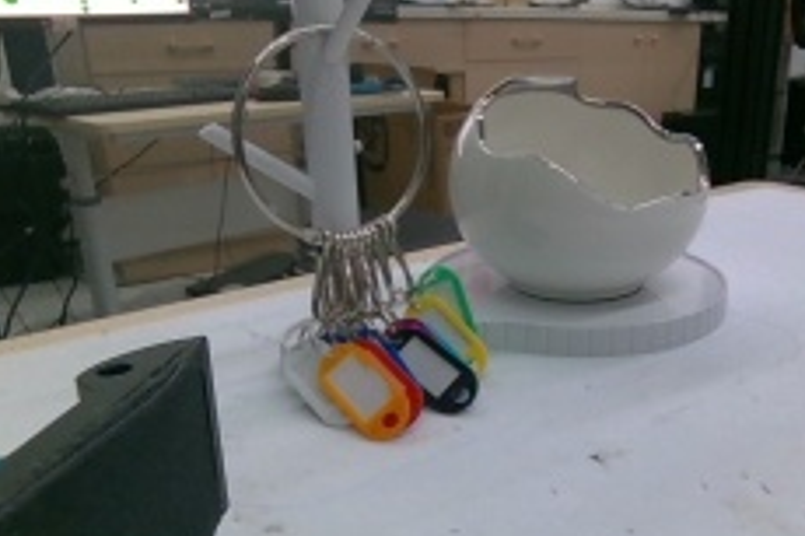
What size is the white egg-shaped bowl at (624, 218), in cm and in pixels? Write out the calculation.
Actual span ≈ 12.4 cm
Edges: (459, 139), (682, 251)
Span in the image = √((682 − 459)² + (251 − 139)²) = 250 px
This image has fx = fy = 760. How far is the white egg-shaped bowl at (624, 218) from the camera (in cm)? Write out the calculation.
Depth = focal length × actual span ÷ span in the image = 760 × 12.4 ÷ 250 = 37.7 cm
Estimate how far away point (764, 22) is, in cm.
166.2
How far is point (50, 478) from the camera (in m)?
0.058
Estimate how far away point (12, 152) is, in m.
2.177
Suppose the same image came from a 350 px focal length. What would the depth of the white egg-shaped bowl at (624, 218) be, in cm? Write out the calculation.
Depth = focal length × actual span ÷ span in the image = 350 × 12.4 ÷ 250 = 17.4 cm
